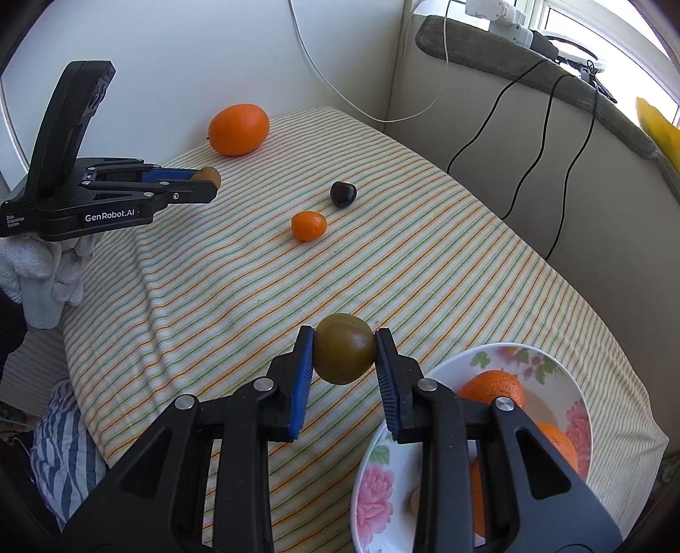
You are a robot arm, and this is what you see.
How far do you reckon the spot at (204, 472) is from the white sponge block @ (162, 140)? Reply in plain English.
I don't see the white sponge block anywhere in the frame.
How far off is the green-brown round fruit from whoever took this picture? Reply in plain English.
11.0 cm from the camera.
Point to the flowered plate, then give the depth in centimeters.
(548, 366), 12.7 cm
